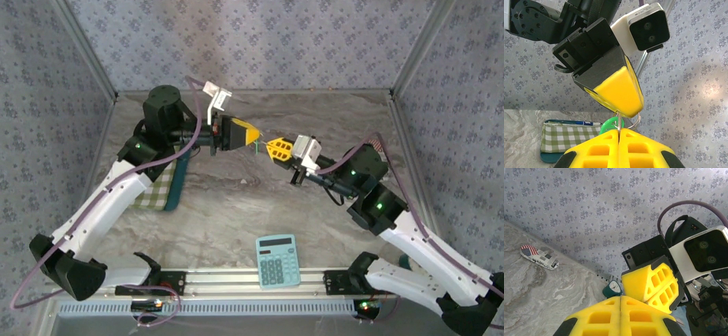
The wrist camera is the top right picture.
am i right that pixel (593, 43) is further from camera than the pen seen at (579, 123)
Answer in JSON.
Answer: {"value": false}
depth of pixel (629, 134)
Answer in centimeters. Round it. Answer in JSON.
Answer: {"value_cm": 8}
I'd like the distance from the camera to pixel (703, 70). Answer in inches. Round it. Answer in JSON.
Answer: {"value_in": 24}
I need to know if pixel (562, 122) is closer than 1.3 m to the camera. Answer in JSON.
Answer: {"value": true}
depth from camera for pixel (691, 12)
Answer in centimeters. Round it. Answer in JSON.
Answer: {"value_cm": 70}
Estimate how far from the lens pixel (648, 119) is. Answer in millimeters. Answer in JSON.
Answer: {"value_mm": 820}
